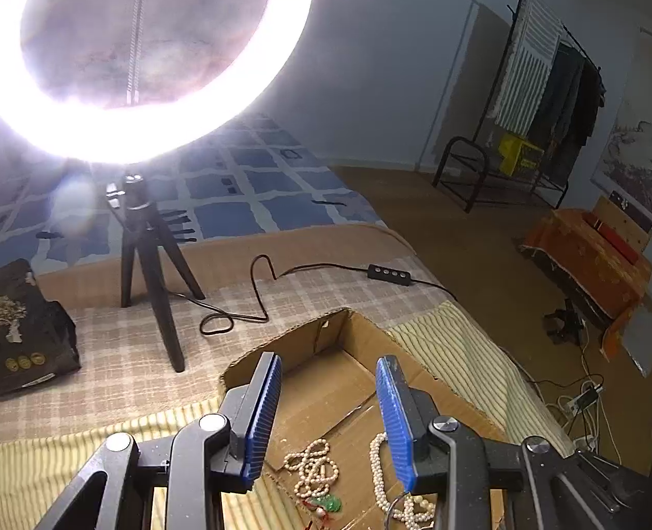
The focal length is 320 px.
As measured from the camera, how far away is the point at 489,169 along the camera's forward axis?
173.4 cm

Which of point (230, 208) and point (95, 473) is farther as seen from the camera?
point (230, 208)

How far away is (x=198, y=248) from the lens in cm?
47.0

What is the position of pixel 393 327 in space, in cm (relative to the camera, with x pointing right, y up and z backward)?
(9.1, -8.3, -41.7)

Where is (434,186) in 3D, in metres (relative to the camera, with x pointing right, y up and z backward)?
(0.701, 0.518, -1.949)

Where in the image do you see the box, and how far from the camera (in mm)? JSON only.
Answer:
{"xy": [321, 338], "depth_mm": 342}

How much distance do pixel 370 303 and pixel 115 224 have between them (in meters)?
0.476

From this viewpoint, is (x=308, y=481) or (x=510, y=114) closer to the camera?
(x=308, y=481)

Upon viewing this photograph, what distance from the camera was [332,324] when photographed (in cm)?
34.0

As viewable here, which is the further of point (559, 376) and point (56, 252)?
point (559, 376)

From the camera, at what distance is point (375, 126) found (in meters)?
1.792

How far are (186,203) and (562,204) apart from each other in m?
3.315

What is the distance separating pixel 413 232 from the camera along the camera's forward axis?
141.0 centimetres

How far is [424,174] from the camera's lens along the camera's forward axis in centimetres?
211.4

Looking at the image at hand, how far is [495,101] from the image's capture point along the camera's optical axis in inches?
58.14

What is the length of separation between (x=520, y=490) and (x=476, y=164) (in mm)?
1976

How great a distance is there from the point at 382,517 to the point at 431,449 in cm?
22.8

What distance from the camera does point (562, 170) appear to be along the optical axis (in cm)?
194.3
